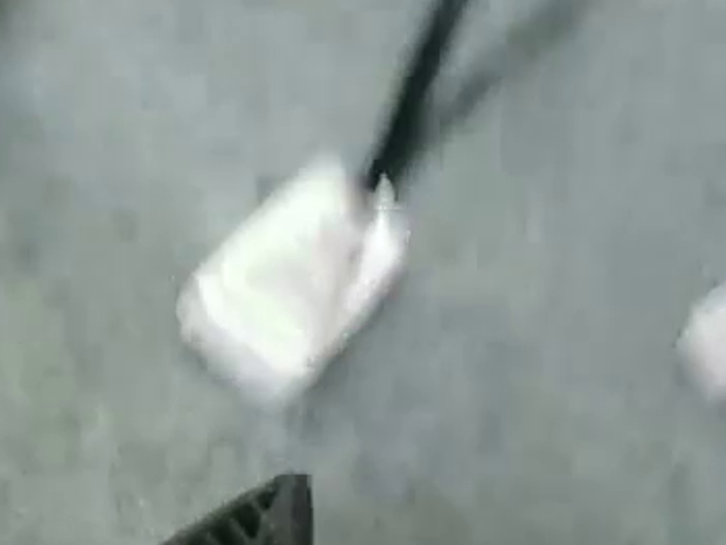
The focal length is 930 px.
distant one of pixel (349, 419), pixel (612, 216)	Pixel (612, 216)
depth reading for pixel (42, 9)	25.1 cm
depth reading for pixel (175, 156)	24.3 cm
